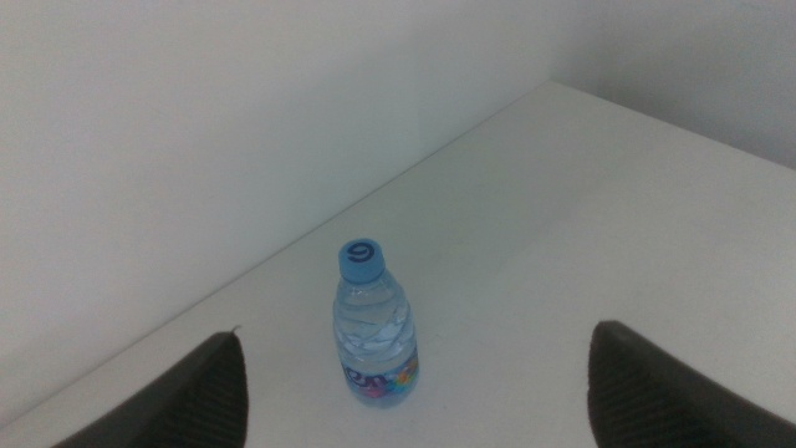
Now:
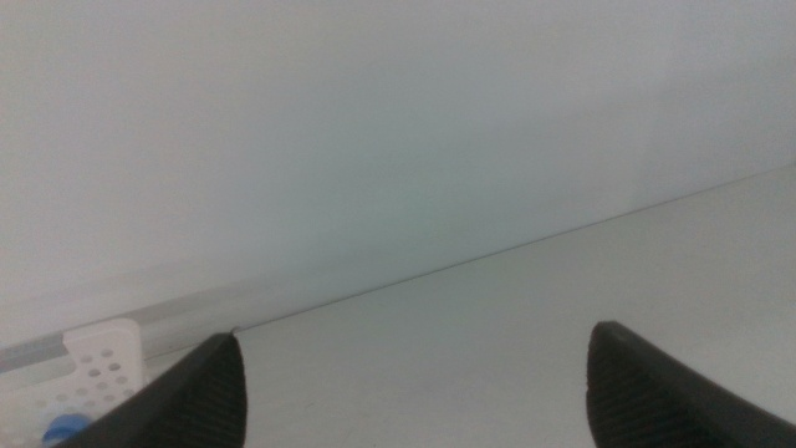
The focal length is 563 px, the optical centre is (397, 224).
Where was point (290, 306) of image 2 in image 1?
[96, 366]
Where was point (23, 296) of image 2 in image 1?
out of view
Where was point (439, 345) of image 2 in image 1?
[275, 351]
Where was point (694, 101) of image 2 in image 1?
[451, 48]
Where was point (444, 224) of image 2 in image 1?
[246, 227]
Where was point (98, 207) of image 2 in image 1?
out of view
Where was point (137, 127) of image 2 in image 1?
out of view
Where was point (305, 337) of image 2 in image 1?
[125, 393]
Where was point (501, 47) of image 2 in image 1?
[242, 30]
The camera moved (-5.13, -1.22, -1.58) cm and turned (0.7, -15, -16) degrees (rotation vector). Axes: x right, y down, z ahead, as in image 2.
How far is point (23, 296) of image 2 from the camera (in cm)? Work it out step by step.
In image 1: out of view, so can't triangulate
Depth by eye ≈ 51.1 cm
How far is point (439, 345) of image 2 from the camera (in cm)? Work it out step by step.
In image 1: (275, 351)
Lens distortion: small
Corrected for the turn = (275, 351) rotated by (-0.7, 15, 16) degrees = (392, 337)
Parallax in x = 392 − 439 = -47 px
Pixels from centre = 392 − 397 = -5 px
Depth = (focal length × move right − pixels from centre × move ahead) / parallax = (563 × (-5.13) − (-5) × (-1.58)) / (-47) = (-2888.19 − 7.9) / (-47) = -2896.09 / (-47) = 61.6 cm
